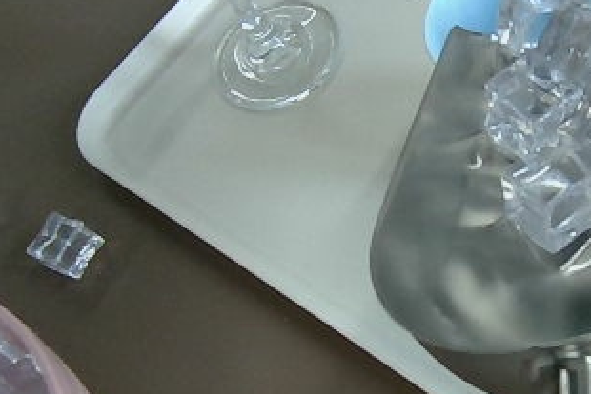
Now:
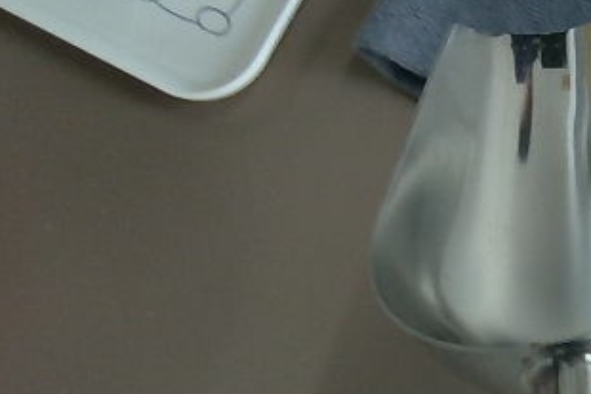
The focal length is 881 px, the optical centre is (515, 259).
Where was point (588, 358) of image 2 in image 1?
out of view
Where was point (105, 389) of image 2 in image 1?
out of view
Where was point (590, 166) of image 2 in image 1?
out of view
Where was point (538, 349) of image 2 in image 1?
out of view
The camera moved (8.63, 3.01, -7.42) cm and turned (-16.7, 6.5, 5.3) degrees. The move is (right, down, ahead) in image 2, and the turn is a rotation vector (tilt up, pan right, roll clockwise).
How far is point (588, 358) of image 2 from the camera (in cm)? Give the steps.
Same point in image 1: out of view, so can't triangulate
Depth ≈ 13.9 cm
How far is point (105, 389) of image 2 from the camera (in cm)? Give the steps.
Same point in image 1: out of view, so can't triangulate
Depth ≈ 41.6 cm
